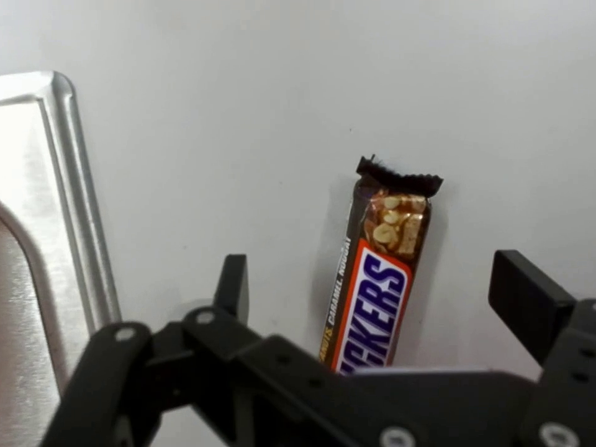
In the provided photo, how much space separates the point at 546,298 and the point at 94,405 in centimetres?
11.4

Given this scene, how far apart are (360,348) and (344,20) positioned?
13.4 cm

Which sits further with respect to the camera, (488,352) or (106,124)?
(488,352)

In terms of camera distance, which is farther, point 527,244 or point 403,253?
point 527,244

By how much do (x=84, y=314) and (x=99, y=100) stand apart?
93mm

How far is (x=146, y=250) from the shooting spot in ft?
0.65

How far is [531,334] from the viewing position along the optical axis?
0.438 ft

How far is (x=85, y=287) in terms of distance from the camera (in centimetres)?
19.6

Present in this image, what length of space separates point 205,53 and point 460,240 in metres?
0.14

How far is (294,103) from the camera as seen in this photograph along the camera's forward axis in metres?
0.19

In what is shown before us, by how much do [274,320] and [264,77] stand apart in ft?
0.35

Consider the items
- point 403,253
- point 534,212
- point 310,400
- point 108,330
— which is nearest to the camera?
point 310,400

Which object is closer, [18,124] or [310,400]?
[310,400]

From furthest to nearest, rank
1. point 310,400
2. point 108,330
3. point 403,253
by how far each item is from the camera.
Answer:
point 403,253 → point 108,330 → point 310,400

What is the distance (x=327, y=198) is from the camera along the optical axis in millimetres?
197

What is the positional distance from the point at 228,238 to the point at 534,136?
138 mm

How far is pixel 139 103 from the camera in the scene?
0.607 ft

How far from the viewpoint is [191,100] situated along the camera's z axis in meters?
0.19

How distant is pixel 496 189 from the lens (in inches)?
7.87

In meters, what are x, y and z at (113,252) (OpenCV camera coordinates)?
(-0.081, 0.013, 0.197)

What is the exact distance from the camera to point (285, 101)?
18.8 centimetres

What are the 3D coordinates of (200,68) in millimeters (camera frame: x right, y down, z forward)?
(-40, -63, 183)

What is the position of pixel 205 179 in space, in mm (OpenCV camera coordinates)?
(-40, -19, 192)
